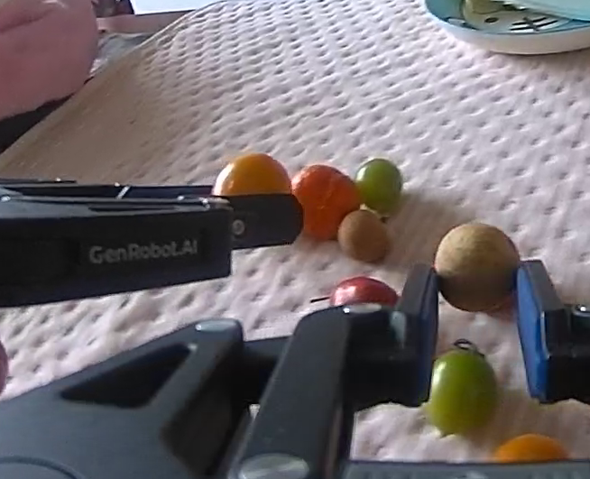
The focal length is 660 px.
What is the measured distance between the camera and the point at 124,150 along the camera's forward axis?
520mm

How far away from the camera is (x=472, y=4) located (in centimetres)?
50.2

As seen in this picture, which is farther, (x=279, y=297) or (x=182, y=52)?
(x=182, y=52)

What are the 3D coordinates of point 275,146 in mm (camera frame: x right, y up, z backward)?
(-14, 63, -456)

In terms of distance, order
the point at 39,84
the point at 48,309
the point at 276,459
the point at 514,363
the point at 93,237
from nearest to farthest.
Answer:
the point at 276,459, the point at 93,237, the point at 514,363, the point at 48,309, the point at 39,84

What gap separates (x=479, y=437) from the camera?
241mm

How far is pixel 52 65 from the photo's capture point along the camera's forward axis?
23.05 inches

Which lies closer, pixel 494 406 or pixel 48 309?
pixel 494 406

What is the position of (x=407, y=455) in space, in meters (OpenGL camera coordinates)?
(0.039, -0.084, -0.247)

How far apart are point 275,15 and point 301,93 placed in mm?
190

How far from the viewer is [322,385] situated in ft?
0.257

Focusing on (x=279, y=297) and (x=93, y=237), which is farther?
(x=279, y=297)

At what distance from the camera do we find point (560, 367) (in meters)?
0.093

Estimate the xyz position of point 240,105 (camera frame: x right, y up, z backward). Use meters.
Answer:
(-0.044, 0.103, -0.522)

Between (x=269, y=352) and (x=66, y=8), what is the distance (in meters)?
0.601

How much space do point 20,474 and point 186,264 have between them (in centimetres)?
10.8

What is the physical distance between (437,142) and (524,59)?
0.112 metres

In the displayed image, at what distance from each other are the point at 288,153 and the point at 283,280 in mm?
123

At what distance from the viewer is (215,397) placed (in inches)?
3.27

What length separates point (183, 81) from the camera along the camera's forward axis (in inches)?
23.34

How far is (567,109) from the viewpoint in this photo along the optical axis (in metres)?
0.381

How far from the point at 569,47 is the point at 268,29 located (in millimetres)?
314

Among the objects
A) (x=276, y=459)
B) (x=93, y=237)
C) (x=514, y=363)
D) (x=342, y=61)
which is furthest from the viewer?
(x=342, y=61)
